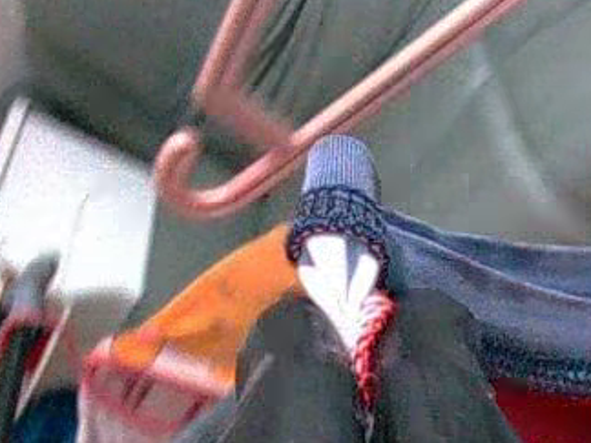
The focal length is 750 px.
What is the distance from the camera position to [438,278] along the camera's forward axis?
0.11m

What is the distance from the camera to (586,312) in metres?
0.12

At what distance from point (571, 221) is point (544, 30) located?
227 mm

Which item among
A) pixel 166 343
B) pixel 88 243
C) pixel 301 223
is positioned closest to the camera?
pixel 301 223

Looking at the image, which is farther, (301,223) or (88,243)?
(88,243)

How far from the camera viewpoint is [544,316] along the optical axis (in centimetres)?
11.3

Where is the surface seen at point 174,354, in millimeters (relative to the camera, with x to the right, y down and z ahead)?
(-107, 119, 651)

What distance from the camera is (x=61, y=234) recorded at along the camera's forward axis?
3.946 feet

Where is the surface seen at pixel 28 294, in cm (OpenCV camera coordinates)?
(-23.2, 6.4, 64.2)

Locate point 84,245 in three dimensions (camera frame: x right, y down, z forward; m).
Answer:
(-0.342, 0.041, 1.210)

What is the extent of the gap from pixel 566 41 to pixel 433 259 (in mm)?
754

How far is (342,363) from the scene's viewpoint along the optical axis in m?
0.07

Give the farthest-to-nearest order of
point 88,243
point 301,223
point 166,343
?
point 88,243 > point 166,343 > point 301,223

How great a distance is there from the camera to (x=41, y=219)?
120.2cm

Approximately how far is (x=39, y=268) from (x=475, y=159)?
1.549 feet

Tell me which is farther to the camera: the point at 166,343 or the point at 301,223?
the point at 166,343

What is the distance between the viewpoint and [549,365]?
0.369 feet

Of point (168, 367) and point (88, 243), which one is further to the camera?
point (88, 243)

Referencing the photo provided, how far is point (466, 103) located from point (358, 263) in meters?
0.86

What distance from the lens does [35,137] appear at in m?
1.31

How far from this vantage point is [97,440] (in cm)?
65.7

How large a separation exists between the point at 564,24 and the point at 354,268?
0.80 m
